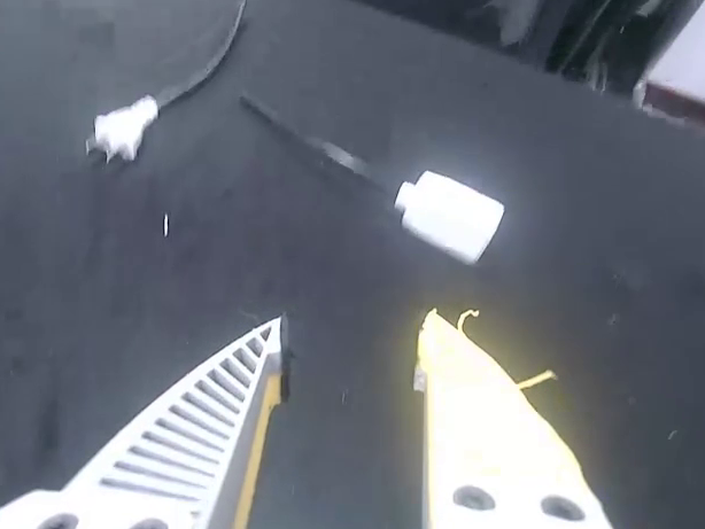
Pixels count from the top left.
Query: What distance separates the loose boxy white plug located at 448,215 from pixel 78,165?
[A] 38.1 centimeters
[B] 20.5 centimeters
Result: [B]
Query: Distance between pixel 243,436 and pixel 79,220 please
[A] 4.7 centimeters
[B] 21.8 centimeters
[C] 2.2 centimeters
[D] 10.1 centimeters
Result: [B]
Query: Please identify which of pixel 79,220 and pixel 181,144 is nearest the camera.
[A] pixel 79,220
[B] pixel 181,144
Result: [A]
Query: Find the distance between pixel 526,419 and pixel 181,144.
[A] 65.8 centimeters
[B] 42.1 centimeters
[C] 27.0 centimeters
Result: [C]
Query: Let me know the depth of the loose boxy white plug located at 448,215.
[A] 13.4 centimeters
[B] 9.3 centimeters
[C] 19.4 centimeters
[D] 28.0 centimeters
Result: [D]
Query: Find the depth of pixel 78,165.
[A] 28.6 centimeters
[B] 55.5 centimeters
Result: [A]
